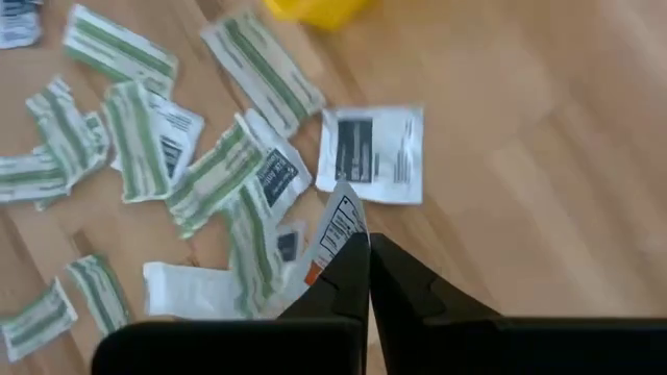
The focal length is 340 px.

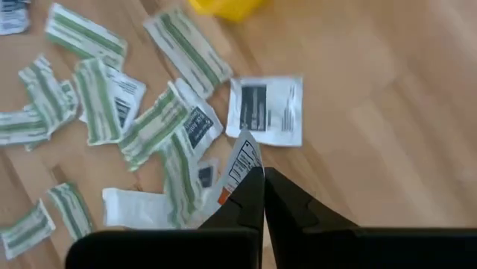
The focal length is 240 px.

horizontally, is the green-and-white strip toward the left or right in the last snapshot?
Left
